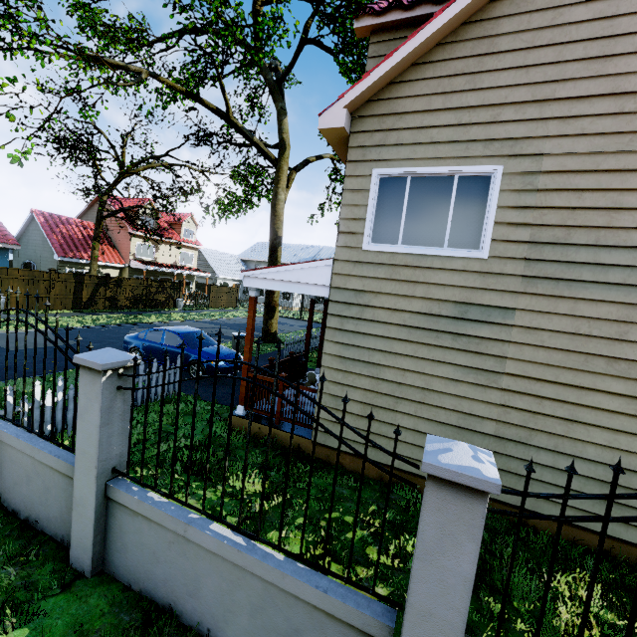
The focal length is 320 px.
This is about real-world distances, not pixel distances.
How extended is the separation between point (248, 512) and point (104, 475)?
209cm

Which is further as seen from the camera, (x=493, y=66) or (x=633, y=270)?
(x=493, y=66)

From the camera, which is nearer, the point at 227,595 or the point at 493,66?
the point at 227,595

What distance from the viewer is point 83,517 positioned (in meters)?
3.33

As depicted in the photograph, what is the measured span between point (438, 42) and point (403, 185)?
2206mm

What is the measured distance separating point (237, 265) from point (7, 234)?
83.7 ft

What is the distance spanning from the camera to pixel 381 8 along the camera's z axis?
5.79m

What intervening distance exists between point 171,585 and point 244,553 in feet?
3.41

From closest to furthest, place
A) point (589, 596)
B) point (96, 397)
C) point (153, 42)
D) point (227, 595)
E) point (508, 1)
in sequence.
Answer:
point (589, 596)
point (227, 595)
point (96, 397)
point (508, 1)
point (153, 42)

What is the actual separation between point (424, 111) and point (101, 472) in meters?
6.63

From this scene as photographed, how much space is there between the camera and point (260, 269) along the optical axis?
6488mm

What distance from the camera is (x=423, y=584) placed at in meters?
2.03

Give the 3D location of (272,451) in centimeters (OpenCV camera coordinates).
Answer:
(-92, 263, 630)

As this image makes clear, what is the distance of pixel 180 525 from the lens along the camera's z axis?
116 inches

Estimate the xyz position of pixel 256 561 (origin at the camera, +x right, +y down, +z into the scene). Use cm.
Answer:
(-52, 202, 265)

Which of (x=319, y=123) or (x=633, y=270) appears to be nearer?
(x=633, y=270)

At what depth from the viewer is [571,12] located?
4.41m

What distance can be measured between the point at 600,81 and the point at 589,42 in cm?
57

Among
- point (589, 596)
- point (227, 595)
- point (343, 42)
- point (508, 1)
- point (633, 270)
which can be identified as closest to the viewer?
point (589, 596)

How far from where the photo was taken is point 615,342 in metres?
4.39

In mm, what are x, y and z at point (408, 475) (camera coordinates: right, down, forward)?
(1568, 2728, 5543)

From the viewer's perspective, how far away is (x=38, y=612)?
2.96 m

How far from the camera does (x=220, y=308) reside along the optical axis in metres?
33.4
